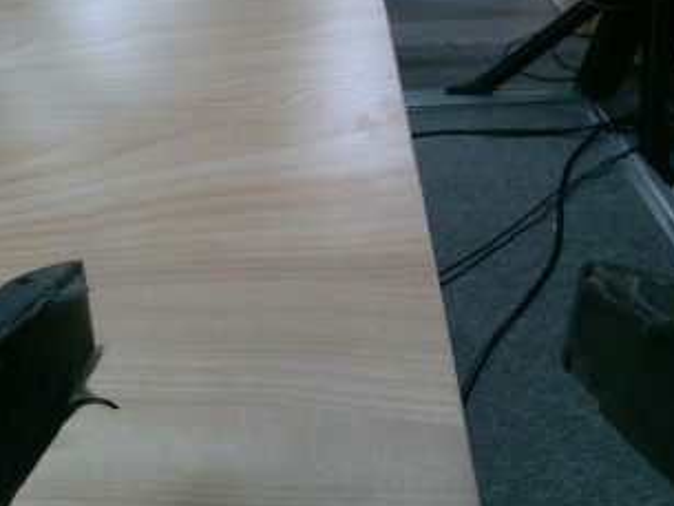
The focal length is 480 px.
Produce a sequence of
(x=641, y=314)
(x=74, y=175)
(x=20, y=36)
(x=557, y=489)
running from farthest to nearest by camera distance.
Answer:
1. (x=557, y=489)
2. (x=20, y=36)
3. (x=74, y=175)
4. (x=641, y=314)

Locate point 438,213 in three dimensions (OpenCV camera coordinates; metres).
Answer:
(0.232, -0.093, 1.145)

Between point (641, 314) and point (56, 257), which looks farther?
point (56, 257)

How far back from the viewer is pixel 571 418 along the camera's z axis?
32.96 inches

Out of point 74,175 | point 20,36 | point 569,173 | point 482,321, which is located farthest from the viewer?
point 569,173

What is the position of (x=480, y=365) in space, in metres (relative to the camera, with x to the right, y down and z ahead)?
(0.257, 0.204, 0.901)

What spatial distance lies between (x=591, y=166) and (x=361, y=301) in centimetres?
126.4

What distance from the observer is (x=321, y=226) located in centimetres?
16.8

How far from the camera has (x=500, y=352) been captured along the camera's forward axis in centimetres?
91.7

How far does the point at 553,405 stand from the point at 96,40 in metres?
0.862

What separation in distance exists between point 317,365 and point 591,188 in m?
1.218

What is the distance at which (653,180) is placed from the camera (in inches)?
46.95

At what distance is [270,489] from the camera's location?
0.372ft

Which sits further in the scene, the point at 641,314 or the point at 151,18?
the point at 151,18

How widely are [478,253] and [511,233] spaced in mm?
100

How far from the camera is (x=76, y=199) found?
0.179m

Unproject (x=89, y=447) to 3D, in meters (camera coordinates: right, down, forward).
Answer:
(-0.064, 0.051, 0.119)

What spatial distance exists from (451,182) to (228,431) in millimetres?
1149

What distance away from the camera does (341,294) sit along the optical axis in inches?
5.90

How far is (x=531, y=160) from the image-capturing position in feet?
4.111

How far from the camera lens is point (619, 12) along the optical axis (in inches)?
47.63

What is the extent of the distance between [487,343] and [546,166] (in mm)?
543
